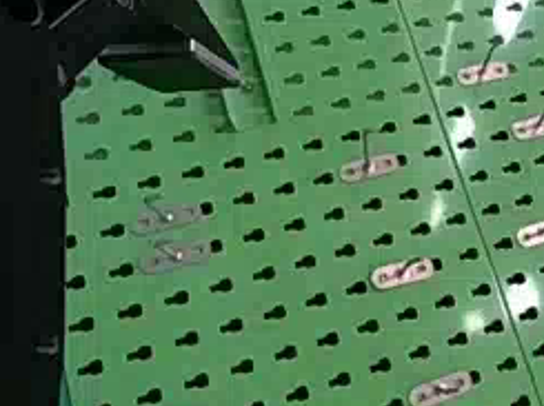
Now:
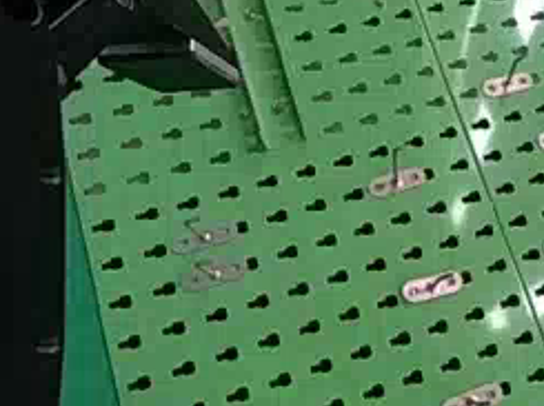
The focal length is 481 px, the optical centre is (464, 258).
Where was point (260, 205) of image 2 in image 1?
[226, 186]
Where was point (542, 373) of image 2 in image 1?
[512, 362]
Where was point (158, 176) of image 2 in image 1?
[117, 153]
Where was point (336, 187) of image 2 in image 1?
[305, 171]
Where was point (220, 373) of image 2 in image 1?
[178, 359]
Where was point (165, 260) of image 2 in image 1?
[123, 240]
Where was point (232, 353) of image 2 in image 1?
[191, 338]
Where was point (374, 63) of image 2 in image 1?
[347, 46]
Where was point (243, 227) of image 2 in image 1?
[207, 208]
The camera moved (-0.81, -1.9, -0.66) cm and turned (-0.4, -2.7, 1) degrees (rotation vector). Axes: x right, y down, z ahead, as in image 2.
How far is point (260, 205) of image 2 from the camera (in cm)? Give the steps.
Match in image 1: (226, 186)
Lens distortion: small
With the camera's turn undone = (226, 186) rotated by (0.4, 2.7, -1) degrees = (252, 188)
Shift in y = 188 − 205 = -17 px
Pixels from centre = 188 − 258 = -70 px
Depth = (focal length × move down − pixels from centre × move ahead) / shift = (481 × (-1.9) − (-70) × (-0.66)) / (-17) = (-913.9 − 46.2) / (-17) = -960.1 / (-17) = 56.5 cm
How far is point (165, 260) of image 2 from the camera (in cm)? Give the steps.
Match in image 1: (123, 240)
Lens distortion: small
With the camera's turn undone = (123, 240) rotated by (0.4, 2.7, -1) degrees = (156, 243)
Shift in y = 243 − 260 = -17 px
Pixels from centre = 243 − 258 = -15 px
Depth = (focal length × move down − pixels from centre × move ahead) / shift = (481 × (-1.9) − (-15) × (-0.66)) / (-17) = (-913.9 − 9.9) / (-17) = -923.8 / (-17) = 54.3 cm
